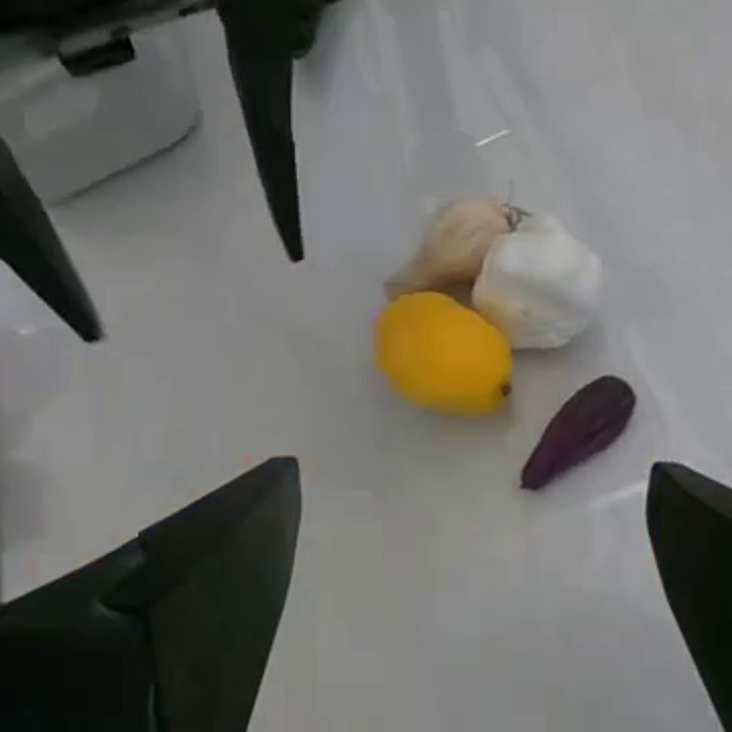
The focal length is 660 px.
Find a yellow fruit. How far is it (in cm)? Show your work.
Location: (446, 350)
Endpoints: (376, 331), (511, 376)
Span in pixels = √((511 − 376)² + (376 − 331)²) = 142 px
Physical span ≈ 6.1 cm
Depth = focal length × physical span ÷ span in pixels = 660 × 6.1 ÷ 142 = 28.4 cm
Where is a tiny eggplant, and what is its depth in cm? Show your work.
Location: (580, 430)
Endpoints: (523, 488), (628, 383)
Span in pixels = √((628 − 523)² + (488 − 383)²) = 148 px
Physical span ≈ 6.2 cm
Depth = focal length × physical span ÷ span in pixels = 660 × 6.2 ÷ 148 = 27.6 cm
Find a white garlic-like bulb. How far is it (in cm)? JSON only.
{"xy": [539, 283], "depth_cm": 27.2}
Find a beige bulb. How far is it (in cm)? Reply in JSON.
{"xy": [456, 240], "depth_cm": 30.1}
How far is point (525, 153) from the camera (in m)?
0.35
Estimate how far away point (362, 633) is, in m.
0.28
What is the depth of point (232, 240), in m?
0.38
